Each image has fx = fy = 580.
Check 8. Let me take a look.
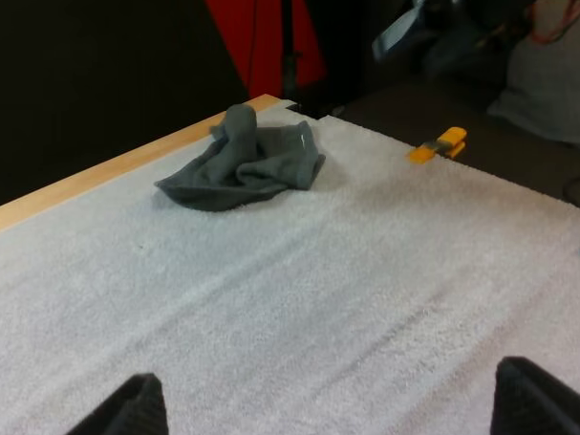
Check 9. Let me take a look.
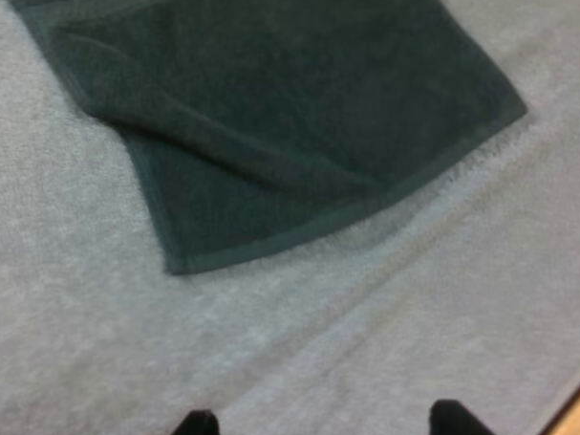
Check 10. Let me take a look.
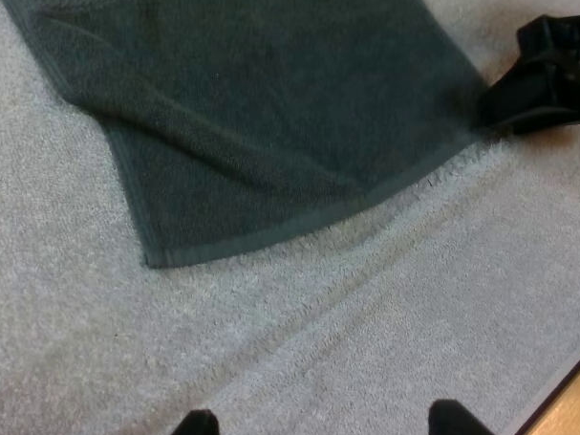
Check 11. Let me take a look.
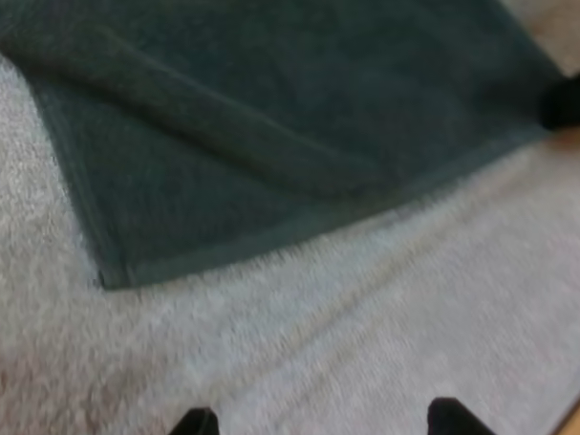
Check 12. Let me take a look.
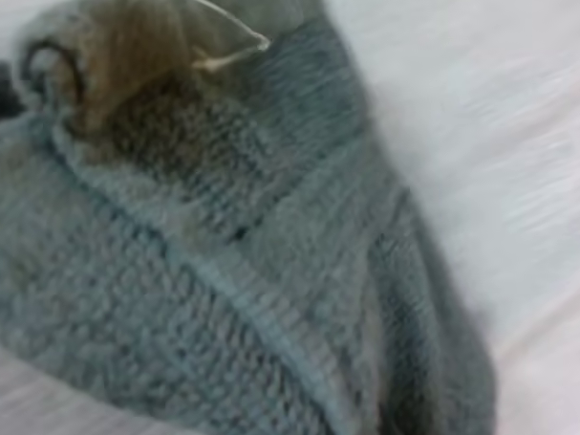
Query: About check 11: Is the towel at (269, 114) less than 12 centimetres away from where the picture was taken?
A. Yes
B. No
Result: B
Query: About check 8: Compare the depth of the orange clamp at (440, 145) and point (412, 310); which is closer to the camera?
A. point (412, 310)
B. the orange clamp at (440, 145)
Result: A
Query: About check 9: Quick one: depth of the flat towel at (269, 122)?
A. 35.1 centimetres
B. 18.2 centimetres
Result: A
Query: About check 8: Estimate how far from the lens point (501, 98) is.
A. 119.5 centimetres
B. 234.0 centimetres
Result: A
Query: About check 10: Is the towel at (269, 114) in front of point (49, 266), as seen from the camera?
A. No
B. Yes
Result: A
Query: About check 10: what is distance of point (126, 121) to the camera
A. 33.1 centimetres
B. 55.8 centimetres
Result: A
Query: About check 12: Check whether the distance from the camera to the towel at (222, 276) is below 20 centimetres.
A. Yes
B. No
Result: A
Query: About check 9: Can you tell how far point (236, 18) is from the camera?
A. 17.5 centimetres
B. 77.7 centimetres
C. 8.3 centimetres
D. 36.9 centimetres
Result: D
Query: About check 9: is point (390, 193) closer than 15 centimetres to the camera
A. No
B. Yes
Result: A
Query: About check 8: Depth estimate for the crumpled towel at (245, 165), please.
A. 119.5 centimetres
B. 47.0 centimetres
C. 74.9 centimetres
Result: C
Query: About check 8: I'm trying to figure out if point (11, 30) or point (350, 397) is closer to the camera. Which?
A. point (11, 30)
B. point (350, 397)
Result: B
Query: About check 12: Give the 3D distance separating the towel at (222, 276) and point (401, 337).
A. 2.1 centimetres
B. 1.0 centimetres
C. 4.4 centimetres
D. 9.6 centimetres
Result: C
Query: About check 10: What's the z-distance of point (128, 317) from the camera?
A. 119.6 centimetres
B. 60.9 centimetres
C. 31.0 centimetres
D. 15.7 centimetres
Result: C
